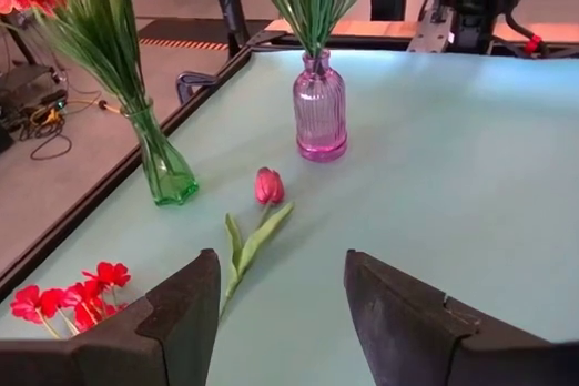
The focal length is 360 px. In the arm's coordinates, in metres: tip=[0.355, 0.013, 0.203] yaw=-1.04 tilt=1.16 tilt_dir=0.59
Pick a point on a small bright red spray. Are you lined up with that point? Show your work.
Small bright red spray: pixel (75, 300)
Going straight down, the gripper lands: below the image
Gap right in the image ≈ -0.202 m
Gap up in the image ≈ 0.112 m
Image right, in the arm's axes = (cos(yaw), sin(yaw)) = (cos(-1.04), sin(-1.04)) = (0.506, -0.862)
Image up, in the arm's axes = (-sin(yaw), cos(yaw)) = (0.862, 0.506)
Move = gap right × image right + gap up × image up = -0.202 × (0.506, -0.862) + 0.112 × (0.862, 0.506) = (-0.006, 0.231) m
Target = tip + move = (0.355, 0.013) + (-0.006, 0.231) = (0.349, 0.244) m
Length of the move = √((-0.006)² + 0.231²) = 0.231 m
Lined up (within 0.02 m)? 0.231 ≥ 0.02, so no
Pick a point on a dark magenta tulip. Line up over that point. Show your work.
Dark magenta tulip: pixel (268, 185)
Going straight down, the gripper lands: below the image
Gap right in the image ≈ -0.017 m
Gap up in the image ≈ 0.243 m
Image right, in the arm's axes = (cos(yaw), sin(yaw)) = (cos(-1.04), sin(-1.04)) = (0.506, -0.862)
Image up, in the arm's axes = (-sin(yaw), cos(yaw)) = (0.862, 0.506)
Move = gap right × image right + gap up × image up = -0.017 × (0.506, -0.862) + 0.243 × (0.862, 0.506) = (0.201, 0.138) m
Target = tip + move = (0.355, 0.013) + (0.201, 0.138) = (0.556, 0.151) m
Length of the move = √(0.201² + 0.138²) = 0.244 m
Lined up to begin with (within 0.02 m)? 0.244 ≥ 0.02, so no
